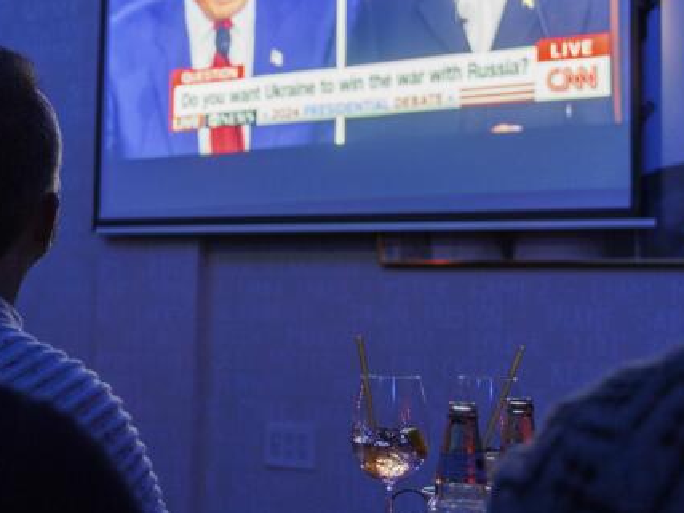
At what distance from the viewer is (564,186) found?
3.74 m

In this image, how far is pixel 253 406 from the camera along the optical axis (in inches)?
171

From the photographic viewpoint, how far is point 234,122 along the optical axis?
4.28 meters

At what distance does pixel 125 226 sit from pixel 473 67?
122cm

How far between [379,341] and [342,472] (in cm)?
37

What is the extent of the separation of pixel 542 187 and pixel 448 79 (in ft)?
1.26

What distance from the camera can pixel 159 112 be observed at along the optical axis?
4442mm

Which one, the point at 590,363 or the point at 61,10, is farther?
the point at 61,10

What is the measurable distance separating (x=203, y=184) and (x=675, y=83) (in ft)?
4.54

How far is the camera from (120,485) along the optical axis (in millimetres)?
879

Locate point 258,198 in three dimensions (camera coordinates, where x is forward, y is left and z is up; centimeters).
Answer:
(424, 23, 16)

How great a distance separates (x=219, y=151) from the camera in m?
4.31

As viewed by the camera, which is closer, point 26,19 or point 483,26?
point 483,26

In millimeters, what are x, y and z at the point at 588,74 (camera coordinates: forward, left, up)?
(3701, -583, 437)

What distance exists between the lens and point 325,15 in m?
4.13

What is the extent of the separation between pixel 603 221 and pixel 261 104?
1063 millimetres

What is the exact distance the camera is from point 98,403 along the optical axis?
155 centimetres

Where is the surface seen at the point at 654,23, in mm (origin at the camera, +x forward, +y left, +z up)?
(3661, -728, 551)

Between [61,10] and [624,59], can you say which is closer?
[624,59]

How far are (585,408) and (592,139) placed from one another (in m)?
2.87

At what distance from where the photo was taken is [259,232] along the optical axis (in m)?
4.24
